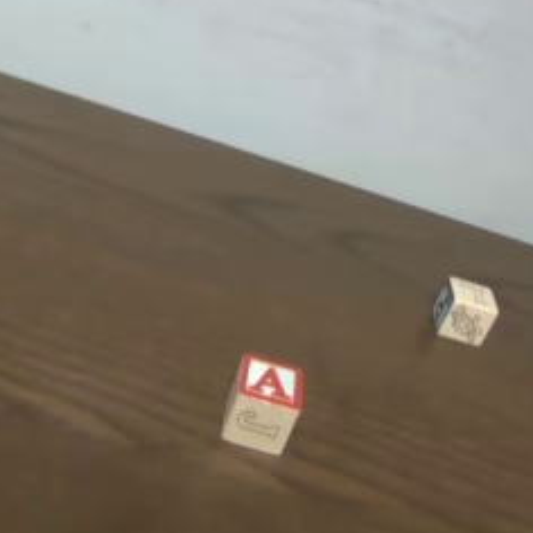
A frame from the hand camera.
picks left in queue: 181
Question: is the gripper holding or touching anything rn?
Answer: No gripper is visible in the frame, and nothing appears to be held or touched.

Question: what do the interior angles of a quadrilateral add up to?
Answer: 360 degrees

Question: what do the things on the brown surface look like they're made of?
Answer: They look like they're made of wood.

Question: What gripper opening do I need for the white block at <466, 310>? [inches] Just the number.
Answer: 1.4

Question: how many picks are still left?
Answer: 181 picks

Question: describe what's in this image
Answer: Two small letter blocks, one with a red-bordered A on top, sit apart on a dark brown wood-grain surface with a pale grey area behind it.

